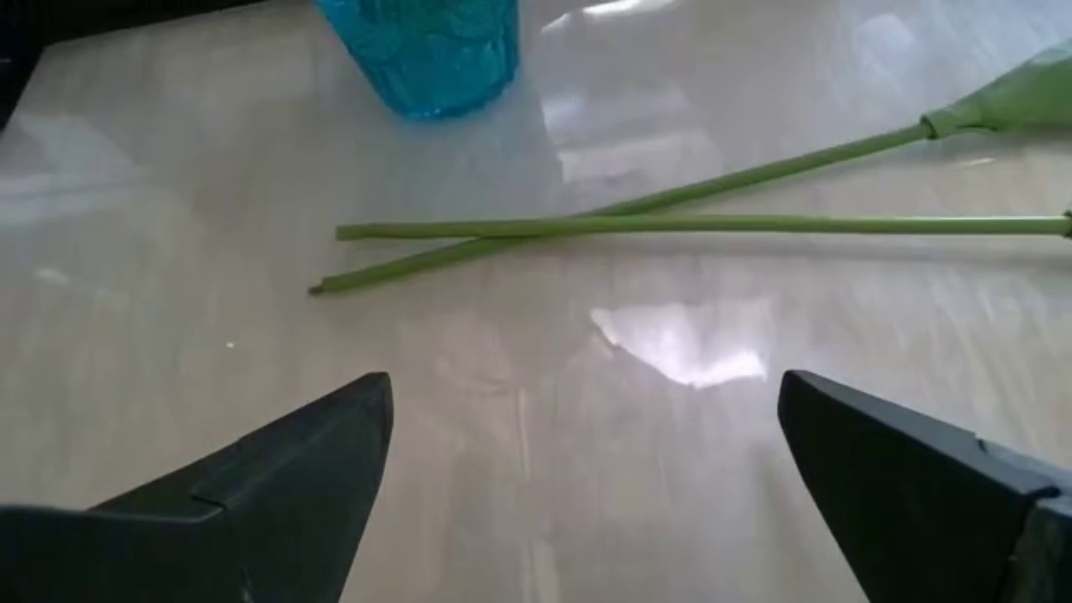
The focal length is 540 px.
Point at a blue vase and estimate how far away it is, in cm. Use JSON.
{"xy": [432, 47], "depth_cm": 15.3}
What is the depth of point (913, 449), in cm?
7.3
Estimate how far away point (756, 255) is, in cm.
14.6
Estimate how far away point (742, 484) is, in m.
0.121
